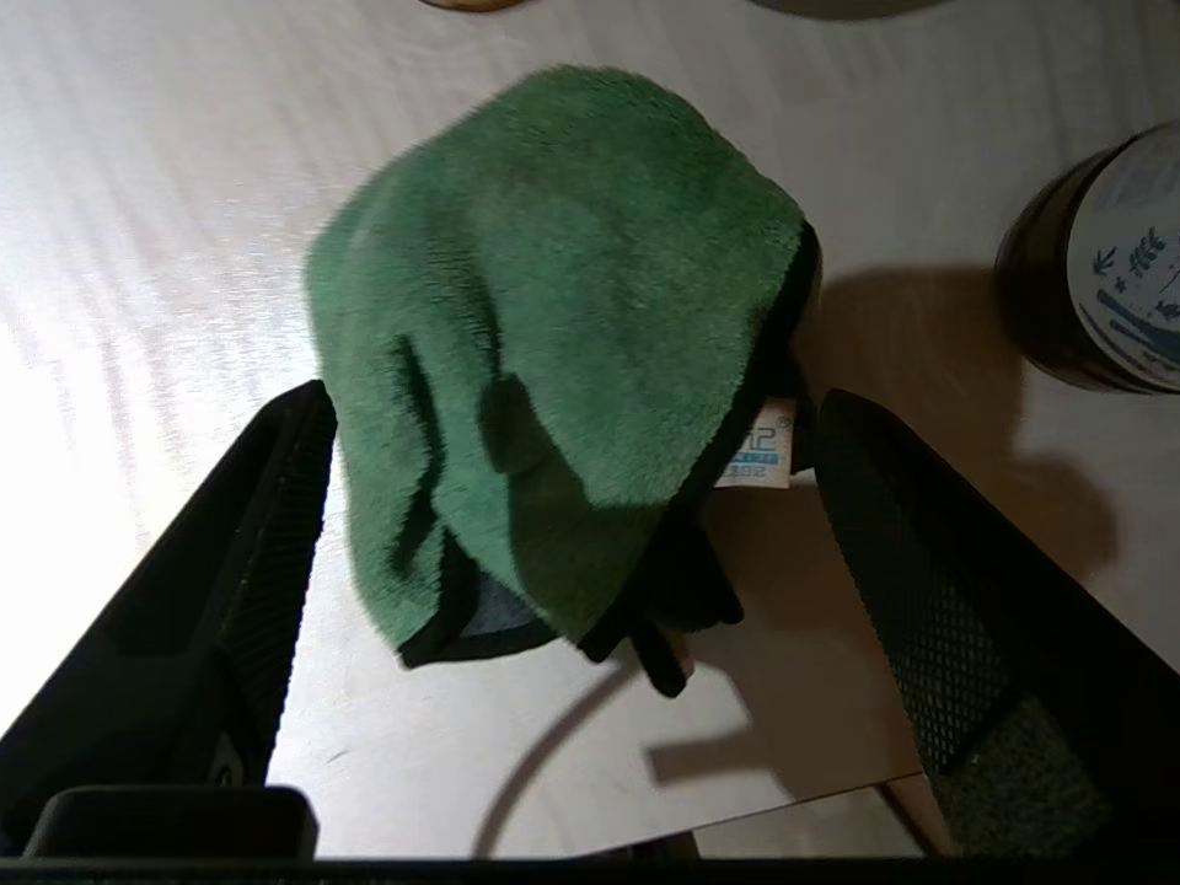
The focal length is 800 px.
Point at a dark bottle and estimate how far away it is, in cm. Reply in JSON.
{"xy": [1160, 245], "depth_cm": 15.8}
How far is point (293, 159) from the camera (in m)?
0.26
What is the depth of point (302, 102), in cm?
25.4
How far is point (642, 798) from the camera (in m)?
0.25
